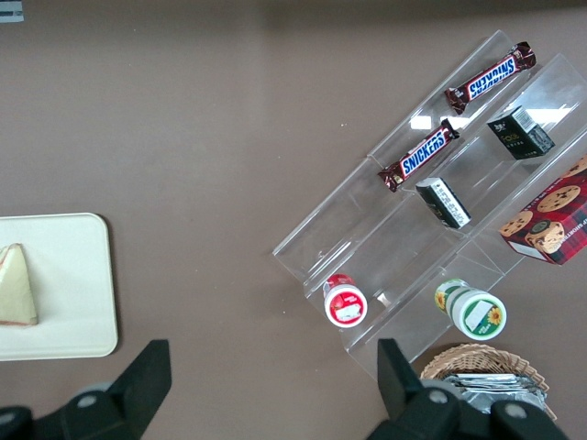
Euclidean the spot at pixel 105,250–the spot at pixel 507,265 (millimeters) ... 645
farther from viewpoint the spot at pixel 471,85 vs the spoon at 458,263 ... Not in view.
